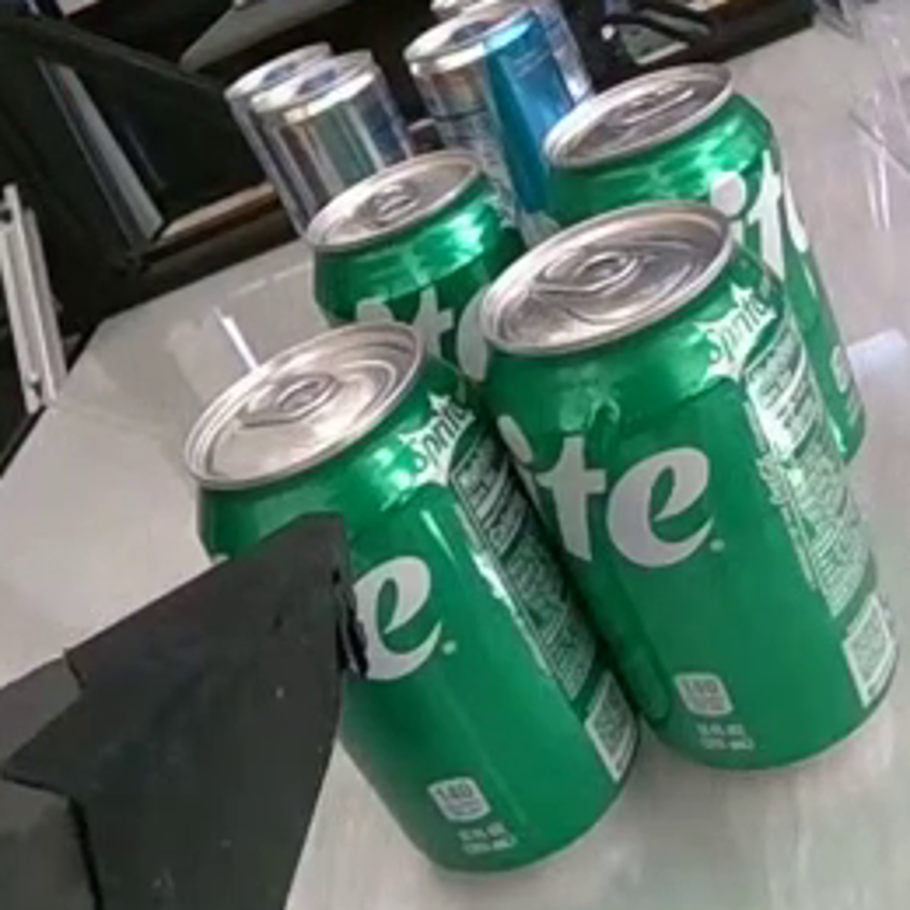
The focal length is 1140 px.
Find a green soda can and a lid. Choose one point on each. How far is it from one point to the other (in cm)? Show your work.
Green soda can: at (488, 729), depth ~ 23.8 cm
Lid: at (614, 274), depth ~ 22.4 cm
Difference across the image ~ 9.7 cm
Depth difference = 23.8 - 22.4 = 1.4 cm
Straight-line distance = sqrt(difference across the image**2 + depth difference**2) = sqrt(9.7**2 + 1.4**2) = 9.8 cm
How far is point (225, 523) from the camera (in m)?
0.220
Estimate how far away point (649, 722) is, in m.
0.272
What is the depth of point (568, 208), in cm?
29.9
